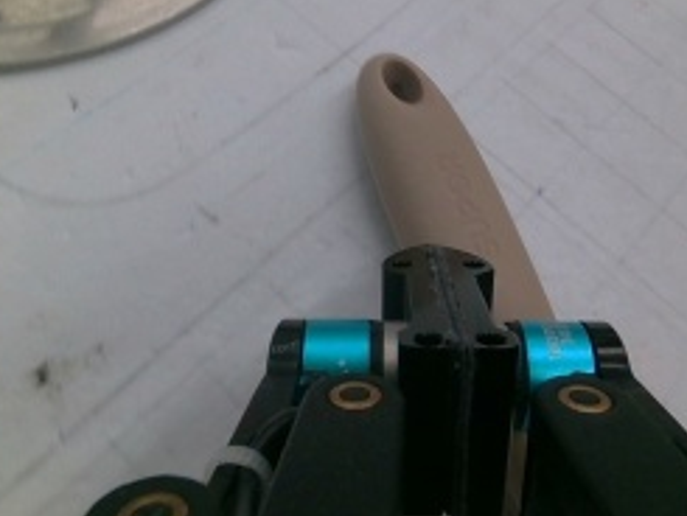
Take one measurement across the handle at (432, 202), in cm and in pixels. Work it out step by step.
Physical size ≈ 2.0 cm
Edge pixels: (391, 223), (489, 174)
Size in the image = √((489 − 391)² + (223 − 174)²) = 110 px
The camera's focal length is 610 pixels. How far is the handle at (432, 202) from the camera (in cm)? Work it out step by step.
Depth = focal length × physical size ÷ size in the image = 610 × 2.0 ÷ 110 = 11.1 cm
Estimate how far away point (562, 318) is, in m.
0.13
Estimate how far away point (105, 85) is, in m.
0.13
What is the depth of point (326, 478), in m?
0.06
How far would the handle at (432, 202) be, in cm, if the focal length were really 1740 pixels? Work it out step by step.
Depth = focal length × physical size ÷ size in the image = 1740 × 2.0 ÷ 110 = 31.6 cm
